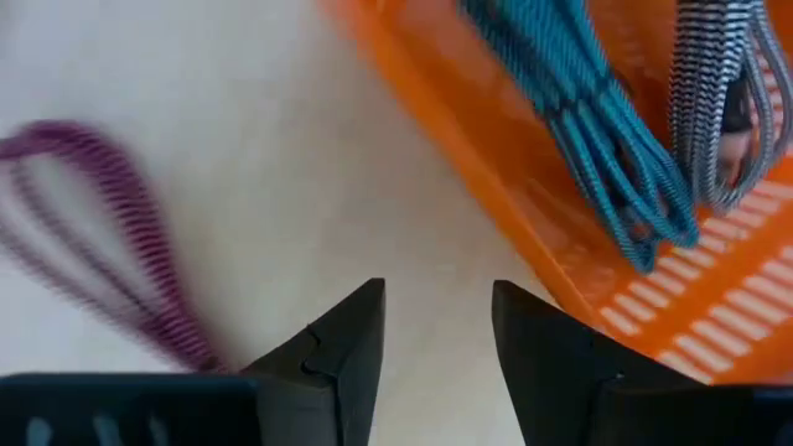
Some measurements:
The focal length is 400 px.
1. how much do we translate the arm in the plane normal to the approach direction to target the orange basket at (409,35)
left by 0.008 m, then up by 0.068 m
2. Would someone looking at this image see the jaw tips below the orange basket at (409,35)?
yes
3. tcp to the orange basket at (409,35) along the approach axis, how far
0.033 m
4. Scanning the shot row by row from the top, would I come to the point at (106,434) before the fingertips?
no
